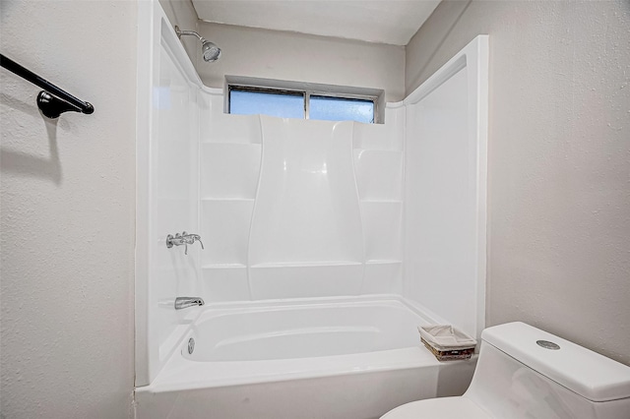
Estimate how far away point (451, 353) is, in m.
1.284
